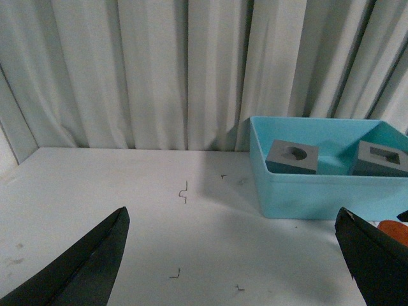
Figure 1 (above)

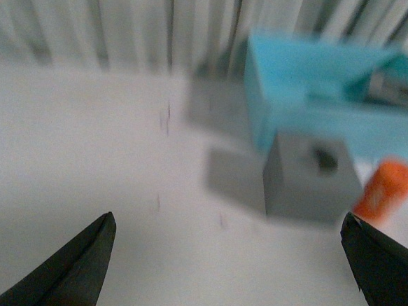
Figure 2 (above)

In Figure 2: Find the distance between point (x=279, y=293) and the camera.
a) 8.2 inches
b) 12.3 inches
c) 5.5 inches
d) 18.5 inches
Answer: b) 12.3 inches
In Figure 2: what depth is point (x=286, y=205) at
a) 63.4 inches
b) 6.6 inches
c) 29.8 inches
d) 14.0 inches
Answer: d) 14.0 inches
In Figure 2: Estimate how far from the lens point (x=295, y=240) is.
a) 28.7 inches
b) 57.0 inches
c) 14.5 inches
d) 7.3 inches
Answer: c) 14.5 inches
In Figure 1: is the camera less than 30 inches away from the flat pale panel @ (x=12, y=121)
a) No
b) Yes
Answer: b) Yes
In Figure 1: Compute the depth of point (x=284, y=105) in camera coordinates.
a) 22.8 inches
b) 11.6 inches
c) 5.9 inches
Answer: a) 22.8 inches
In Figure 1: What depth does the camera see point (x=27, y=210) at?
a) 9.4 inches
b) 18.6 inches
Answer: b) 18.6 inches
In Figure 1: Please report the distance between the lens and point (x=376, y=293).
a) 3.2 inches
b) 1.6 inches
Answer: a) 3.2 inches
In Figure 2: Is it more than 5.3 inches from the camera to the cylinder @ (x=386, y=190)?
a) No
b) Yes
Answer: b) Yes
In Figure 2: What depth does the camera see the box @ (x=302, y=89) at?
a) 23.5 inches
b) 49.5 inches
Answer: a) 23.5 inches
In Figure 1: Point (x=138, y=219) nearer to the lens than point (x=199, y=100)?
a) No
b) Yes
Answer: b) Yes
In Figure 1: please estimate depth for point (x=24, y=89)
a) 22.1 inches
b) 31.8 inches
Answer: a) 22.1 inches
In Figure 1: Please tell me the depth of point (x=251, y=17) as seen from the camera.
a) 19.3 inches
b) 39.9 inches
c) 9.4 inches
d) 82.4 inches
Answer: a) 19.3 inches
